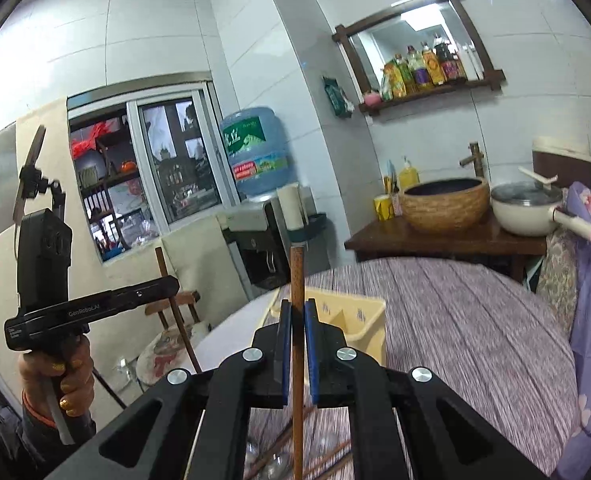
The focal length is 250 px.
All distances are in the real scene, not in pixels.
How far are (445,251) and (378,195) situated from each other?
0.585 meters

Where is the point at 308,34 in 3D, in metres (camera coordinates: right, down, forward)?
(0.064, -1.008, 0.887)

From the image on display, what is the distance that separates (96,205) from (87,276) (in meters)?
0.358

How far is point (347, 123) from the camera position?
104.5 centimetres

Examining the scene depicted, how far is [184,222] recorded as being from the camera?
3.565 ft

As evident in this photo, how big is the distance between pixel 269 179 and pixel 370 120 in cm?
64.0

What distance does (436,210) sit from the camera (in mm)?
700

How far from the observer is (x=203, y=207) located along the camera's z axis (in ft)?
3.829

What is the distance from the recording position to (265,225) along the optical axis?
947 millimetres

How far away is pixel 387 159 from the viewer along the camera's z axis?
3.833ft

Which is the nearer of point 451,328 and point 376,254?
point 451,328

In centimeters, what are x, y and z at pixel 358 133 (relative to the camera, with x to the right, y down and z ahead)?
(30.8, -52.3, 110.1)

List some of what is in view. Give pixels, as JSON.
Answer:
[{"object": "metal-framed window", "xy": [145, 174]}]

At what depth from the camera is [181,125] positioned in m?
1.076

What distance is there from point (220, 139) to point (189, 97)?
30.2 cm

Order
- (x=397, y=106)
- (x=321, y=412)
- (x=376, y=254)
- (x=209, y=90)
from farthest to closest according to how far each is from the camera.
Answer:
(x=209, y=90), (x=397, y=106), (x=376, y=254), (x=321, y=412)

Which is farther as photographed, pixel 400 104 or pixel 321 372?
pixel 400 104

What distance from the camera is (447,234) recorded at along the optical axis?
72.1 centimetres
